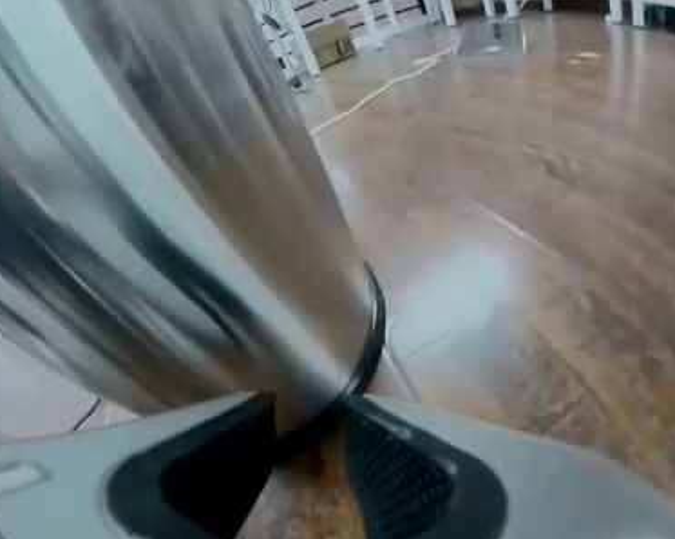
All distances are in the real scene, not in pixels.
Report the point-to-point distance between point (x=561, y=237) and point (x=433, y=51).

Approximately 1149 millimetres.

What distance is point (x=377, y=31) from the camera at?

Approximately 1464 millimetres.

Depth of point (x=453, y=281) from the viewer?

Approximately 235 millimetres.

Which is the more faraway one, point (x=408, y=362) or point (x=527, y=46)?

Point (x=527, y=46).

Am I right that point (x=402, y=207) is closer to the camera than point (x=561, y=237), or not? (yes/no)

No.

